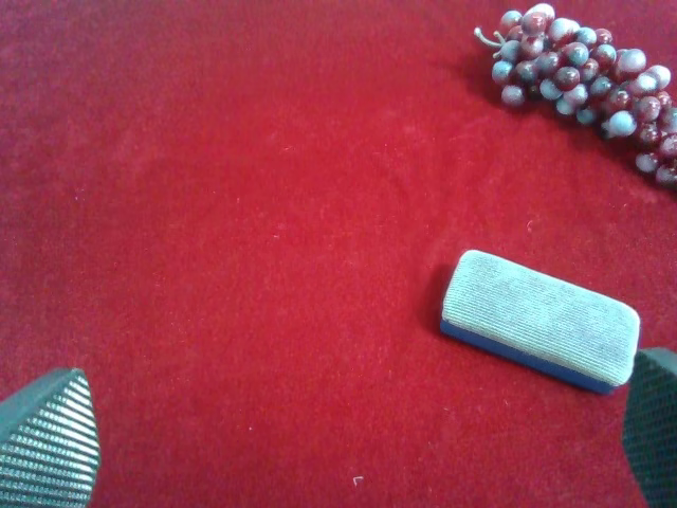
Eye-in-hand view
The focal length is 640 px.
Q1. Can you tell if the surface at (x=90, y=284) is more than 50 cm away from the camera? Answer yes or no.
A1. No

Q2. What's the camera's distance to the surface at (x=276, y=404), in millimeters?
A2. 379 mm

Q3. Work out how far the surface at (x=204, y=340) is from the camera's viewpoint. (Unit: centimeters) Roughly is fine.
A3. 40 cm

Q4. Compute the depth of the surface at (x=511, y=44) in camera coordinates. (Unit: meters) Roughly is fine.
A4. 0.51 m

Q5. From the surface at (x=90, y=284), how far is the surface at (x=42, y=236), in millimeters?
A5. 53 mm

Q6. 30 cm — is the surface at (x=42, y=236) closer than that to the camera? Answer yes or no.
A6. No

